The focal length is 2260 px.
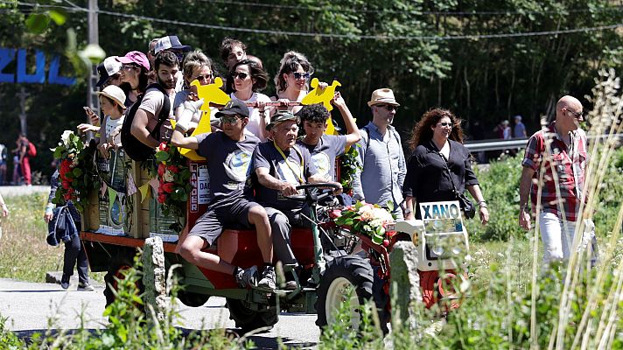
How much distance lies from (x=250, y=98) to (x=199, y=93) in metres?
0.93

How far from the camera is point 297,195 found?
16.7 metres

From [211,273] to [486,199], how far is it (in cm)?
1963

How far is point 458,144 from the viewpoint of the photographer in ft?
66.2

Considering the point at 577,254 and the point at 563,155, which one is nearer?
the point at 577,254

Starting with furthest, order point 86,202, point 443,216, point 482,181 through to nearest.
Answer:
point 482,181, point 86,202, point 443,216

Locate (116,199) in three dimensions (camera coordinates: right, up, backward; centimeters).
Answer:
(-169, -21, -1961)

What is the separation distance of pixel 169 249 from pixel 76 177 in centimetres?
309

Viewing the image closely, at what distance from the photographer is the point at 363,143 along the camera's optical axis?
797 inches

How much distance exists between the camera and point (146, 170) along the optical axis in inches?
730

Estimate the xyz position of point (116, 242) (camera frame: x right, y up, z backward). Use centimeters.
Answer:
(-168, -59, -1956)

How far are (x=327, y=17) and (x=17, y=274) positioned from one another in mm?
45553

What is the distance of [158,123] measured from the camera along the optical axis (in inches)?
730

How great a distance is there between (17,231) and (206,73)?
1908 centimetres

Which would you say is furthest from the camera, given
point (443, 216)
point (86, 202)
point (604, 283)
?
point (86, 202)

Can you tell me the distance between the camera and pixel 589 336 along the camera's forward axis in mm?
10539

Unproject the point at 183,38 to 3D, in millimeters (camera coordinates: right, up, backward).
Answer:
(-4054, 4304, -71562)

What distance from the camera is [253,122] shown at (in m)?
18.2

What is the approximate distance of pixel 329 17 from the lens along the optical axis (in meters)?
75.1

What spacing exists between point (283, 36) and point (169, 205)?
60.4m

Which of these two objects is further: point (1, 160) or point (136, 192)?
point (1, 160)

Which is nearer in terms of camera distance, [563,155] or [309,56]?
[563,155]

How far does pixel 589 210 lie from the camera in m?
11.9
